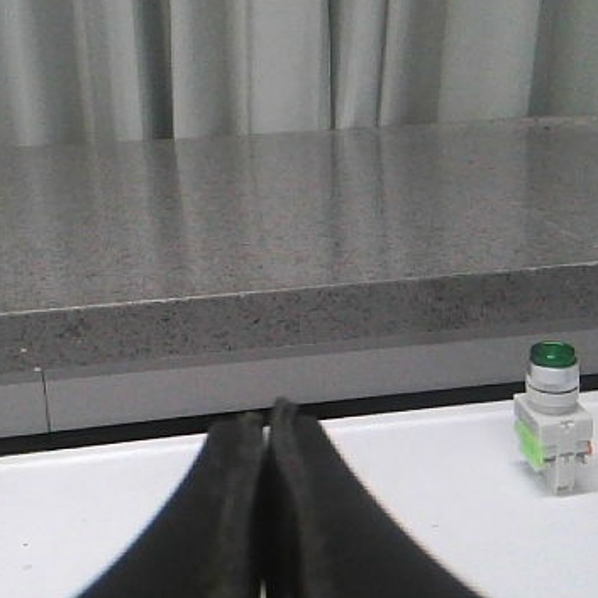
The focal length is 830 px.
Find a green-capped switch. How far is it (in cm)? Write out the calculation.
Pixel: (551, 441)
Edges: (535, 345), (570, 492)
Size in the image = sqrt((570 - 535)^2 + (492 - 345)^2) = 151 px
Actual size: about 8.5 cm
Depth = focal length * actual size / size in the image = 830 * 8.5 / 151 = 46.7 cm
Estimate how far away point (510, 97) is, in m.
1.195
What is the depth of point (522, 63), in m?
1.174
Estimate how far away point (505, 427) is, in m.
0.538
